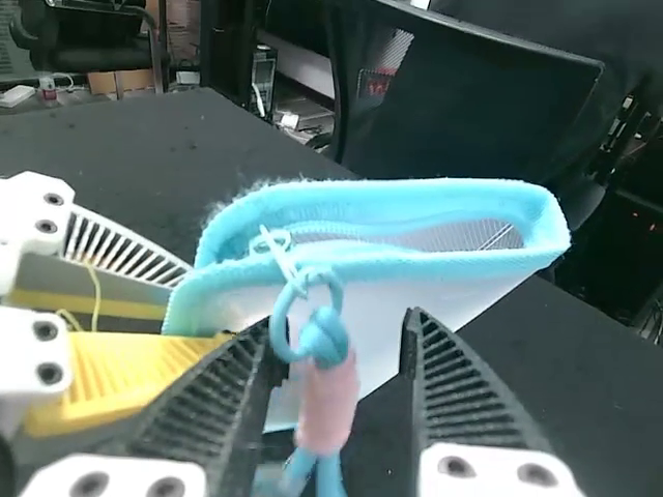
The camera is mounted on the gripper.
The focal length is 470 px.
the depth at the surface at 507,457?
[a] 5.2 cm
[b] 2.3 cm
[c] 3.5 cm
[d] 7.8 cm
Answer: d
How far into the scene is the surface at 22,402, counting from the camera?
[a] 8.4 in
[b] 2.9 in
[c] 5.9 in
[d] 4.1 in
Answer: d
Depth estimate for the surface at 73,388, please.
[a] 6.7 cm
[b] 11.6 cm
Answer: b
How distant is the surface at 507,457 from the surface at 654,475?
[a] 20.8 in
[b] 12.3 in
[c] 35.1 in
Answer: b
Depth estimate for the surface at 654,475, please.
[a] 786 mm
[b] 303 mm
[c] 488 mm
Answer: b
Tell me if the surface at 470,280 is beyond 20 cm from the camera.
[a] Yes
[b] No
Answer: b
